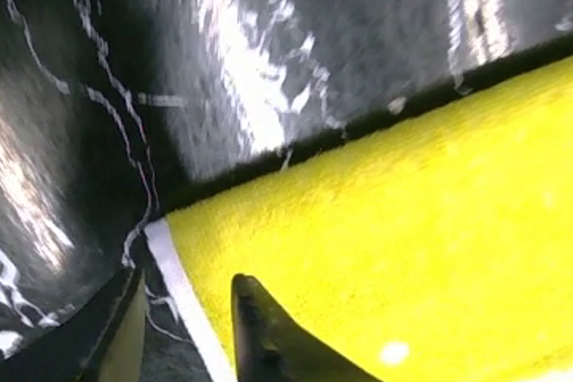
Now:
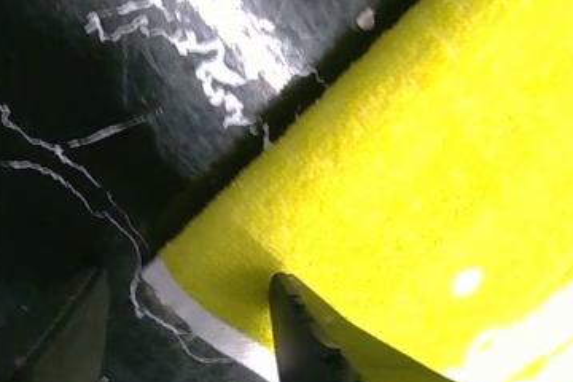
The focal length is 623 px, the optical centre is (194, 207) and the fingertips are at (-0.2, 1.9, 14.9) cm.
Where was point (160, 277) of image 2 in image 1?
[158, 236]
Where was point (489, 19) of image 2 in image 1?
[488, 139]
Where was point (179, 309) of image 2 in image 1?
[160, 268]
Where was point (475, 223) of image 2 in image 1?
[418, 304]
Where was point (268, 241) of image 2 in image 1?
[259, 238]
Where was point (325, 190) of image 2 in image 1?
[318, 216]
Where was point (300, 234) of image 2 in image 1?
[285, 245]
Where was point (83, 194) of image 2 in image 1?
[129, 141]
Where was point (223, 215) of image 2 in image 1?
[232, 203]
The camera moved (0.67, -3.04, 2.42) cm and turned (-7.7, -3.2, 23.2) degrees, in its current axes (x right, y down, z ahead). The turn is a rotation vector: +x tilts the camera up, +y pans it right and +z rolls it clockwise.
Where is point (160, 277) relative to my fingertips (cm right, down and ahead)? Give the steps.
In image 1: (158, 236)
Lens distortion: small
Corrected for the turn = (158, 236) rotated by (7.7, 3.2, -23.2) degrees = (189, 159)
Parallax in y = 159 - 277 = -118 px
Pixels from centre = 159 - 207 = -48 px
Depth = (focal length × move down - pixels from centre × move ahead) / parallax = (623 × (-3.04) - (-48) × 2.42) / (-118) = (-1893.92 - (-116.16)) / (-118) = -1777.76 / (-118) = 15.1 cm
Right of the camera = (x - centre x) × depth / focal length = (160 - 194) × 15.1 / 623 = -0.8 cm
Down from the camera = (y - centre y) × depth / focal length = (277 - 207) × 15.1 / 623 = 1.7 cm
From the fingertips = (right, down, depth) - fingertips = (-0.8, 1.7, 15.1) - (-0.2, 1.9, 14.9) = (-0.6, -0.2, 0.2) cm
Between the fingers? yes
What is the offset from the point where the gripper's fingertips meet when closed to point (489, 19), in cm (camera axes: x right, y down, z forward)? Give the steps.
In image 1: (488, 139)
Lens distortion: small
Corrected for the turn = (488, 139) rotated by (7.7, 3.2, -23.2) degrees = (471, -75)
Parallax in y = -75 - 19 = -94 px
Pixels from centre = -75 - 207 = -282 px
Depth = (focal length × move down - pixels from centre × move ahead) / parallax = (623 × (-3.04) - (-282) × 2.42) / (-94) = (-1893.92 - (-682.44)) / (-94) = -1211.48 / (-94) = 12.9 cm
Right of the camera = (x - centre x) × depth / focal length = (489 - 194) × 12.9 / 623 = 6.1 cm
Down from the camera = (y - centre y) × depth / focal length = (19 - 207) × 12.9 / 623 = -3.9 cm
From the fingertips = (right, down, depth) - fingertips = (6.1, -3.9, 12.9) - (-0.2, 1.9, 14.9) = (6.3, -5.8, -2.0) cm
Between the fingers? no
